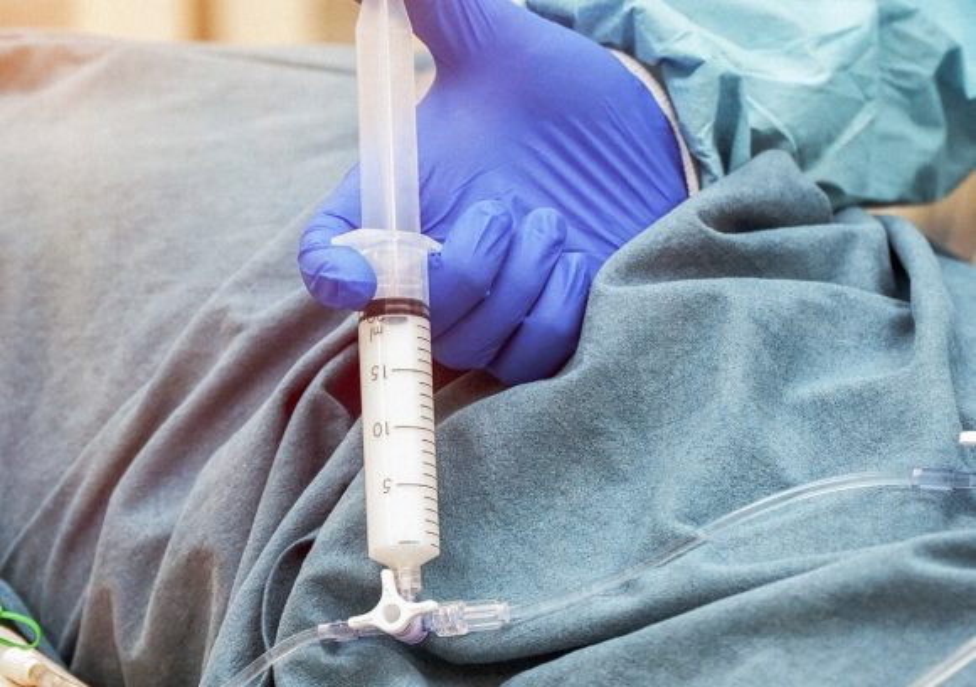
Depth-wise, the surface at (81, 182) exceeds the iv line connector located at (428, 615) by 18.1 cm.
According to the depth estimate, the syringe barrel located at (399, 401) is 51.7 cm from the camera.
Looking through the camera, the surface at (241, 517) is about 57.1 cm away.
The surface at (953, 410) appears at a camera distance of 52.6 cm.
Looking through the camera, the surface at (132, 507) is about 60.9 cm away.
